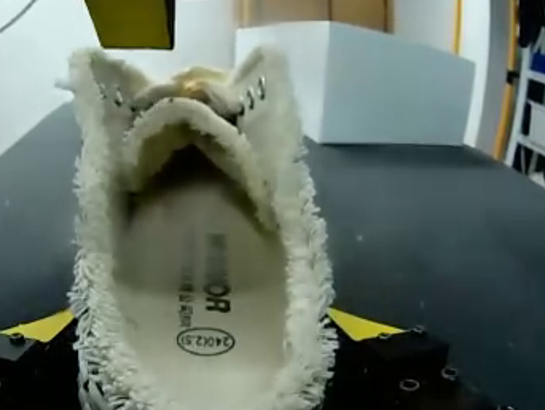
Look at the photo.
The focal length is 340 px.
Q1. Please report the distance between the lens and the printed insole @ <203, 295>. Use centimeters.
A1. 11.2cm.

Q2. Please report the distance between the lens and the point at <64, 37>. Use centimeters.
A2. 115.1cm.

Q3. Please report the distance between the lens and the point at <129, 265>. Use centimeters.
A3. 11.7cm.

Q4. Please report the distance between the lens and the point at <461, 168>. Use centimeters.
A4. 38.0cm.

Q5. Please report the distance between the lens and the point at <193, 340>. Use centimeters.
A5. 9.3cm.

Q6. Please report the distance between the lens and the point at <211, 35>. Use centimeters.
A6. 137.1cm.

